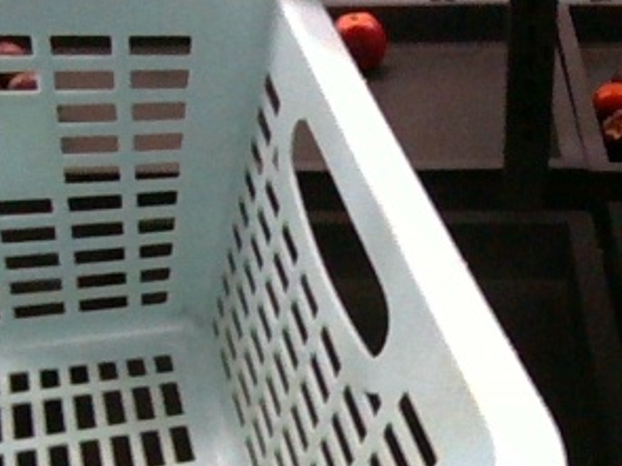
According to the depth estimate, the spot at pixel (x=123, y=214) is 0.398 meters from the camera.
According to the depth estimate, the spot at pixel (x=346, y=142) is 0.278 meters from the camera.
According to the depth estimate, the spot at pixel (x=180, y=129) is 0.378 meters from the camera.
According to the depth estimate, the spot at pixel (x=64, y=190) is 0.386 meters from the camera.
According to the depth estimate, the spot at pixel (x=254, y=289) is 0.369 meters from the camera.
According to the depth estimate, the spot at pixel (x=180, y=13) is 0.353 meters from the camera.
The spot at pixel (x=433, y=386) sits 0.218 meters from the camera.
